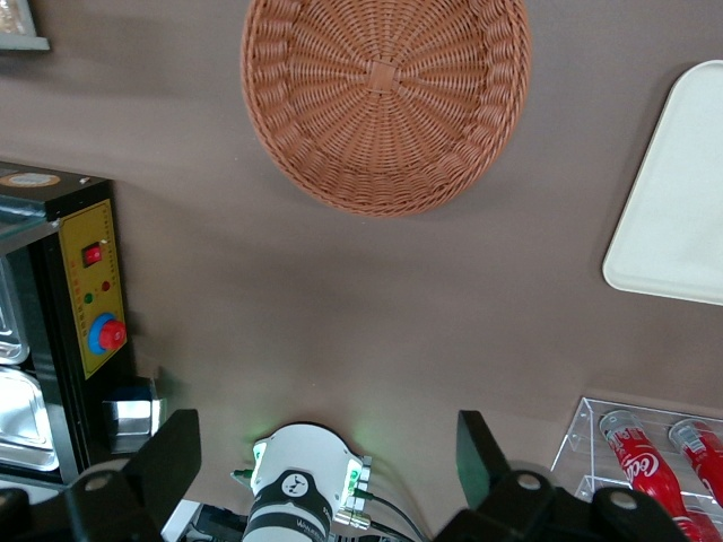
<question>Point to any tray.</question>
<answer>678,203</answer>
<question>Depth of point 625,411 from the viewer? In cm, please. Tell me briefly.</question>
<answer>Looks like 63.7cm.</answer>
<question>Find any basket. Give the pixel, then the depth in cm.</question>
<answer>384,95, 49.4cm</answer>
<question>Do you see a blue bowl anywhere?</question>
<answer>nope</answer>
